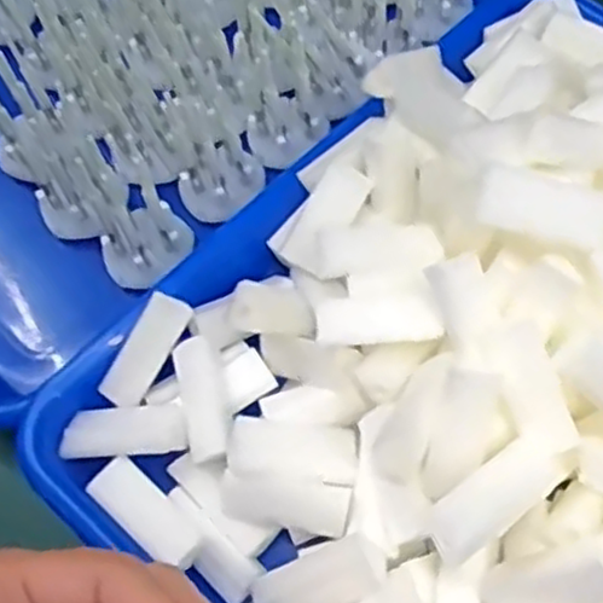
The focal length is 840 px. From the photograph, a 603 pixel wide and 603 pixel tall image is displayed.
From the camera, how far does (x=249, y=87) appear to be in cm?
40.0

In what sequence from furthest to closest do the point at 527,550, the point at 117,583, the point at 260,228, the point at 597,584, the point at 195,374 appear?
the point at 260,228 > the point at 195,374 > the point at 527,550 > the point at 597,584 > the point at 117,583

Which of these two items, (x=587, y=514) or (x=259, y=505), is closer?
(x=587, y=514)

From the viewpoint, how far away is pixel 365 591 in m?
0.27

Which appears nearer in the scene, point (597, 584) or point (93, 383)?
point (597, 584)

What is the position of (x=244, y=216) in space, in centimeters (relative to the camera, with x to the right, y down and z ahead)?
(-2.3, -3.5, 35.8)

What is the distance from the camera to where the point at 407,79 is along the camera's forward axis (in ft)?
1.11

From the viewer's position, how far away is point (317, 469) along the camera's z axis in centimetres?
30.0

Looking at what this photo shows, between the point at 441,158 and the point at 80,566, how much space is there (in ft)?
0.59

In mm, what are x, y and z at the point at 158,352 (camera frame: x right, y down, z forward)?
(-54, 20, 333)

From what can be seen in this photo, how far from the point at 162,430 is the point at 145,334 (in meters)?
0.04

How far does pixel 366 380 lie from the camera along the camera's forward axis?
0.988 feet

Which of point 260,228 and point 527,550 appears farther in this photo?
point 260,228

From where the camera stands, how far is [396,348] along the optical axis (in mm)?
300

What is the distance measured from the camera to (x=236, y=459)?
11.76 inches

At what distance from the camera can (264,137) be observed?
0.40 metres

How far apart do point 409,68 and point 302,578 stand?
201mm

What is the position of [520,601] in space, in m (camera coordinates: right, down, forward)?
(0.070, 0.096, 0.262)

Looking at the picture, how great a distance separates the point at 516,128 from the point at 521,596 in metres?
0.16

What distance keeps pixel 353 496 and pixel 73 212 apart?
0.593 ft

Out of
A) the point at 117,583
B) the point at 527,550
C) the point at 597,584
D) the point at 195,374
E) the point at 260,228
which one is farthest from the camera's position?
the point at 260,228

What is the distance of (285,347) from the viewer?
0.33 metres

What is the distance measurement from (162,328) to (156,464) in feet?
0.17
